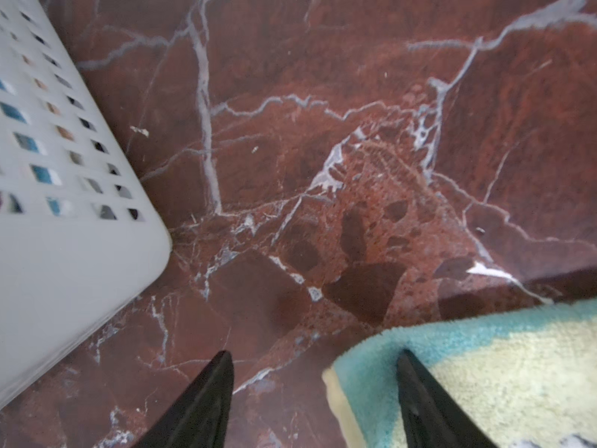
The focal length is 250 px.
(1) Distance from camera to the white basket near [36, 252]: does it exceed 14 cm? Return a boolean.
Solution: false
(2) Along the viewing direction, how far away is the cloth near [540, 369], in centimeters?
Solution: I'd estimate 7.6 cm.
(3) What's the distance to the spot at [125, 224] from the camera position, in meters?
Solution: Somewhere near 0.097 m.
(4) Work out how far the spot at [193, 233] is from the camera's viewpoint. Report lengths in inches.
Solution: I'd say 4.9 in.
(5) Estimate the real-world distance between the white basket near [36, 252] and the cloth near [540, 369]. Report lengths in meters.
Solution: roughly 0.147 m
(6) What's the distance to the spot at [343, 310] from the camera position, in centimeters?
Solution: About 10.2 cm from the camera.
